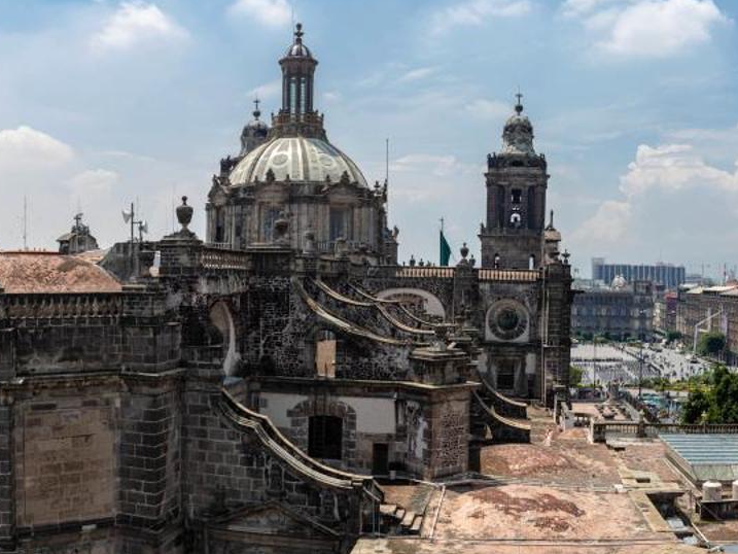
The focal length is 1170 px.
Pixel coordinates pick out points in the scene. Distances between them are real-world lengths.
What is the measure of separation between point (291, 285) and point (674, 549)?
11.5 m

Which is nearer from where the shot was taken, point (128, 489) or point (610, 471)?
point (128, 489)

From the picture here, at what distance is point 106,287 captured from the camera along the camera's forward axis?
2353 centimetres

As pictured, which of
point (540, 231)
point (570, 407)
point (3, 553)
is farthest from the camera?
point (540, 231)

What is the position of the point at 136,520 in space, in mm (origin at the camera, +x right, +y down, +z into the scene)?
(-4154, 4449, 22290)

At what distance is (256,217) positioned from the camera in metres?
47.9

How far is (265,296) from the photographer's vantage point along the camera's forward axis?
90.2ft

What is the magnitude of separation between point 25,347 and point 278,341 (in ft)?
23.5

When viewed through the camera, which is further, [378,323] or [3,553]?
[378,323]

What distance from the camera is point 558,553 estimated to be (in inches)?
777

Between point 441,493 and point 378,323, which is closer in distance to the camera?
point 441,493

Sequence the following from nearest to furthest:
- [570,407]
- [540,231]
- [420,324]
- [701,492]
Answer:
[701,492], [420,324], [570,407], [540,231]

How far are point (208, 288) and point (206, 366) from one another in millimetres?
2619

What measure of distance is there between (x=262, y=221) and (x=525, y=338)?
39.7 ft

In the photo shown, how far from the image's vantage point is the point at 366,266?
4725 cm

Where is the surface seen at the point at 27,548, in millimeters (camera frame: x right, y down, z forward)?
(-5806, 4710, 21472)

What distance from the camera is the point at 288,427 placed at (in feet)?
89.8

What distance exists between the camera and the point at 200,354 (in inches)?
945

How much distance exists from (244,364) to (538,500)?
26.2 ft

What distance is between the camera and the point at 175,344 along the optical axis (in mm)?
23099

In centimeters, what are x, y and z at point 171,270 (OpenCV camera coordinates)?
(-389, -12, 2474)

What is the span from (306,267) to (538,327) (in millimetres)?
22937

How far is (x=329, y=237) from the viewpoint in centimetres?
4792
